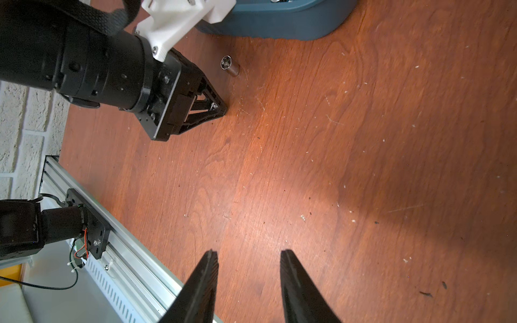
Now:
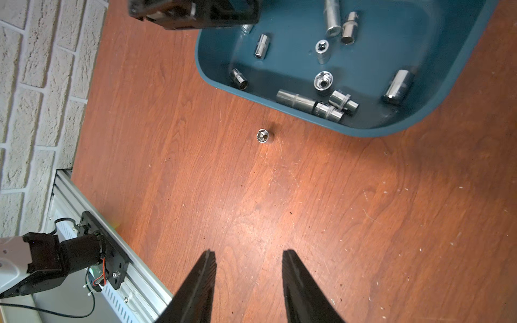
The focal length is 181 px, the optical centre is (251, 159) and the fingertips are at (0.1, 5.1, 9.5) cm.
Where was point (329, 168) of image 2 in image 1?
[291, 83]
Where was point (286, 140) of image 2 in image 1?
[251, 67]
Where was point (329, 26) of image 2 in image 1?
out of view
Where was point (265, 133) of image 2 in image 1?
[228, 60]
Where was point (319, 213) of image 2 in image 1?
[285, 130]
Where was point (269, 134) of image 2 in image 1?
[234, 64]
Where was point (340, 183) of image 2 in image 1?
[303, 95]
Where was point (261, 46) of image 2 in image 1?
out of view
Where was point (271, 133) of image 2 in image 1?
[236, 64]
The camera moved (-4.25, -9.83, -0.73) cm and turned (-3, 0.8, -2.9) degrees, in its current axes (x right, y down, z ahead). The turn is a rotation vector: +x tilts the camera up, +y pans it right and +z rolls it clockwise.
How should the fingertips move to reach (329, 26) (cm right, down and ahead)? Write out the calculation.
Match in image 1: out of view, so can't triangulate
Depth ≈ 20.0 cm
Right of the camera ≈ 8.7 cm
Down from the camera ≈ -13.8 cm
From the fingertips = (right, down, depth) - fingertips = (8.7, -13.8, 20.0) - (0.1, 5.1, 9.5) = (8.6, -18.9, 10.5) cm
Would the fingertips close on that exact spot? no
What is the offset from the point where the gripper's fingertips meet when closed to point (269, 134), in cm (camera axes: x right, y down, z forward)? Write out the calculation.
Match in image 1: (234, 64)
Lens distortion: small
Corrected for the turn = (234, 64) rotated by (3, -0.8, 2.9) degrees = (236, 51)
Shift in y = 51 - 134 = -83 px
Pixels from centre = 51 - 159 = -108 px
Depth = (focal length × move down - pixels from centre × move ahead) / shift = (181 × (-9.83) - (-108) × (-0.73)) / (-83) = (-1779.23 - 78.84) / (-83) = -1858.07 / (-83) = 22.4 cm
Right of the camera ≈ 2.2 cm
Down from the camera ≈ -2.9 cm
From the fingertips = (right, down, depth) - fingertips = (2.2, -2.9, 22.4) - (0.1, 5.1, 9.5) = (2.1, -8.0, 12.9) cm
Would the fingertips close on that exact spot? no
